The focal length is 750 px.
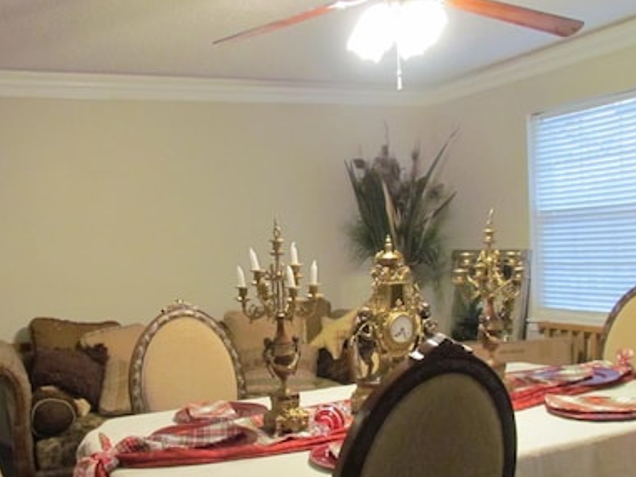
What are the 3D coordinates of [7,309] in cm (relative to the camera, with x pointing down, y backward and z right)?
(39, -406, -174)

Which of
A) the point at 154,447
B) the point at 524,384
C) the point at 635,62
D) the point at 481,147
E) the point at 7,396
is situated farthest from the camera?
the point at 481,147

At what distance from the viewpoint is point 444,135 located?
522 cm

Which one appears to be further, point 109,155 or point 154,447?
point 109,155

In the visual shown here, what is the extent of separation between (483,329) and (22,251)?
2.74 meters

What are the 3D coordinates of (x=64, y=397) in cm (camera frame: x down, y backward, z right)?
(77, -350, -123)

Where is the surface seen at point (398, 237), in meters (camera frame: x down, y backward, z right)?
(0.00, -4.88, 0.52)

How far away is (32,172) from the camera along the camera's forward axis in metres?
4.17

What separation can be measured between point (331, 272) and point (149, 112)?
157 centimetres

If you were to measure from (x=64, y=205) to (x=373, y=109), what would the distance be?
2189 millimetres

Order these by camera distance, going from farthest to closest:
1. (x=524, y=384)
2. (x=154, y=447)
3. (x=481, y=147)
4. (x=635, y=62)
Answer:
(x=481, y=147), (x=635, y=62), (x=524, y=384), (x=154, y=447)

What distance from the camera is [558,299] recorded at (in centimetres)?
447

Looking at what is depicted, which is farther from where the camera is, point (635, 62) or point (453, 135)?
point (453, 135)

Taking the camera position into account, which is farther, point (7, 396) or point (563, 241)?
point (563, 241)

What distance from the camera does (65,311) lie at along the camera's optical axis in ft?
13.8

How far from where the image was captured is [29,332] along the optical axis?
4.04 metres

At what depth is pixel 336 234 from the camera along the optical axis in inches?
200

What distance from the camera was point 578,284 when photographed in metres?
4.36

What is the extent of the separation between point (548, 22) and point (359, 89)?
2661 millimetres

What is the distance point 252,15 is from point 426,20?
44.7 inches

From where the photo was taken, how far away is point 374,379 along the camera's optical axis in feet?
6.99

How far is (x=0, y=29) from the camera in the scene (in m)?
3.27

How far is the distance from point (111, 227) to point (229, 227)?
74 centimetres
